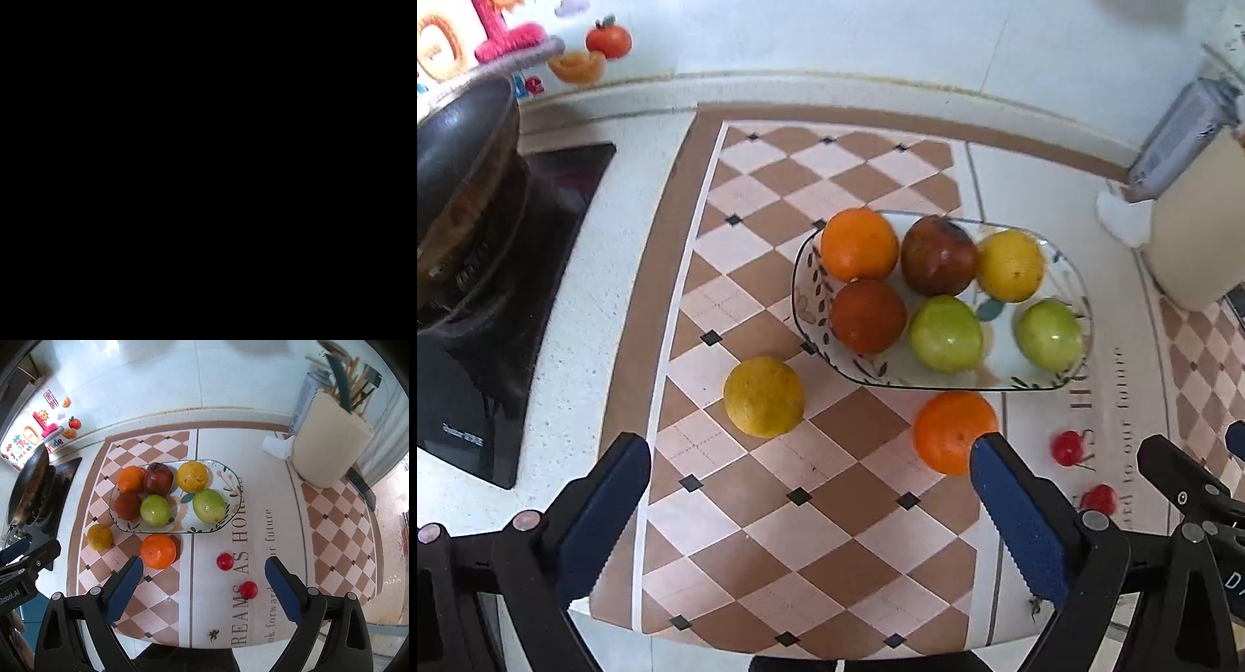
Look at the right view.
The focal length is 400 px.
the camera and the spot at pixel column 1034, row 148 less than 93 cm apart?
yes
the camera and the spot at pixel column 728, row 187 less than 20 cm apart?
no
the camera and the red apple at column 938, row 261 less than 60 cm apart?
yes
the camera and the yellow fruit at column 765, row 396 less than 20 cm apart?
no
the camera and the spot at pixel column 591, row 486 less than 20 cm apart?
yes
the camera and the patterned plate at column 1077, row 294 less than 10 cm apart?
no
